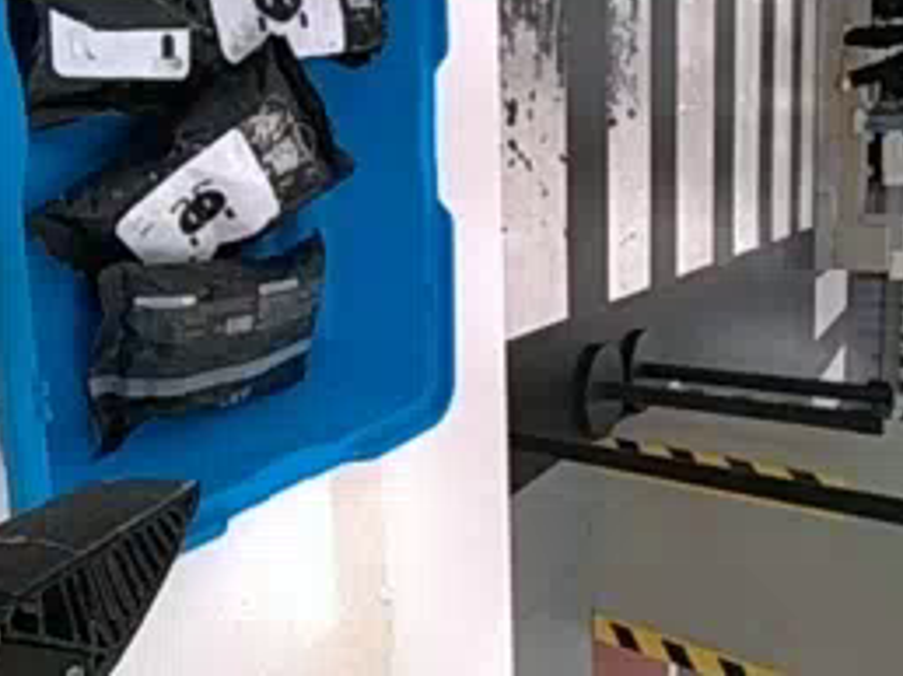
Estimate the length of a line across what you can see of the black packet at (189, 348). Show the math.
Actual size ≈ 10.3 cm
Endpoints: (95, 361), (314, 332)
Apparent size = √((314 - 95)² + (361 - 332)²) = 221 px
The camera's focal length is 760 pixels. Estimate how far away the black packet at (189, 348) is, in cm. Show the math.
Distance from the camera = focal length × actual size / apparent size = 760 × 10.3 / 221 = 35.4 cm
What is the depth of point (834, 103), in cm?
656.2
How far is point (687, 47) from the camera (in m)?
3.320
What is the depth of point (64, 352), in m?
0.320
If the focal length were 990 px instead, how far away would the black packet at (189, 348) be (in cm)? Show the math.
Distance from the camera = focal length × actual size / apparent size = 990 × 10.3 / 221 = 46.1 cm
